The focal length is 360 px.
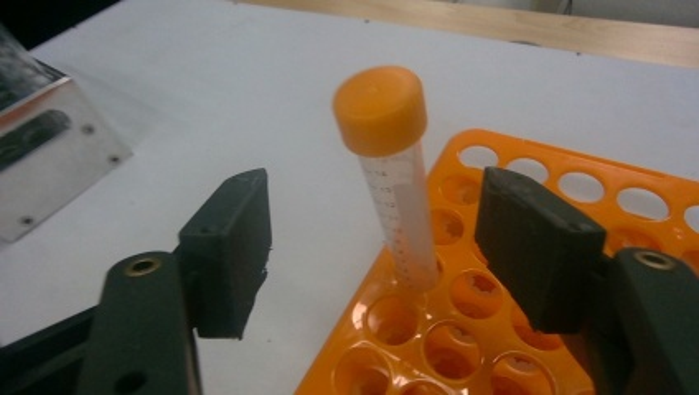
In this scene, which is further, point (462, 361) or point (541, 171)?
point (541, 171)

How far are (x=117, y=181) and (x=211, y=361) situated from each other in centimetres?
17.5

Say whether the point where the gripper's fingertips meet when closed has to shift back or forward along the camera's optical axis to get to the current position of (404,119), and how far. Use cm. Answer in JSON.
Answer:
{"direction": "back", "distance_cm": 3.5}

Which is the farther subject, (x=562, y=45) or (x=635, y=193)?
(x=562, y=45)

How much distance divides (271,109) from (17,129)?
169 mm

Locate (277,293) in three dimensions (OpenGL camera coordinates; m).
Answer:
(-0.039, -0.053, -0.197)

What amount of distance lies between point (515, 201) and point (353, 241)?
13.6 cm

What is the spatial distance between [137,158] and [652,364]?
32.6 centimetres

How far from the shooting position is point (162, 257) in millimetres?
68

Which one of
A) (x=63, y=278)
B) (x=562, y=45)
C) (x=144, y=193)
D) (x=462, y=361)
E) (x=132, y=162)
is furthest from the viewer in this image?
(x=562, y=45)

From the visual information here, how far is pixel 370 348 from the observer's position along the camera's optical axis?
4.90 inches

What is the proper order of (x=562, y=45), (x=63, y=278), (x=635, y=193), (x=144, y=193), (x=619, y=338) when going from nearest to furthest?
(x=619, y=338) < (x=635, y=193) < (x=63, y=278) < (x=144, y=193) < (x=562, y=45)

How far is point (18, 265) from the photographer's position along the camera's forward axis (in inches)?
9.36

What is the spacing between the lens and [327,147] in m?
0.27

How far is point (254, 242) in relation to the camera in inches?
3.29

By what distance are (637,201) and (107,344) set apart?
7.48 inches

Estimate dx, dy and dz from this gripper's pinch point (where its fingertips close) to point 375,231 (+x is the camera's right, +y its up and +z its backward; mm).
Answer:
(6, -14, -100)

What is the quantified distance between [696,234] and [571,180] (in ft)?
0.15

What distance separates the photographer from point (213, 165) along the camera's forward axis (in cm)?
27.2

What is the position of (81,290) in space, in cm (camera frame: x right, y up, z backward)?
(-16.4, -5.7, -21.8)

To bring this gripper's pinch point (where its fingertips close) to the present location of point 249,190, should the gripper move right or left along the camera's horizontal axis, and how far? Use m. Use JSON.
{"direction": "left", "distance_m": 0.032}

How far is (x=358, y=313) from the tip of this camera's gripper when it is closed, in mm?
43

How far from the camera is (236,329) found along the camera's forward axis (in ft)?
0.24

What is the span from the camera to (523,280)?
81 millimetres

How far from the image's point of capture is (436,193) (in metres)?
0.16

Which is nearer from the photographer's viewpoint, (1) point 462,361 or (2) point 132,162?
(1) point 462,361

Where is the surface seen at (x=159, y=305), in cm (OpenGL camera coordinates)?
(-3.1, -1.7, -5.7)
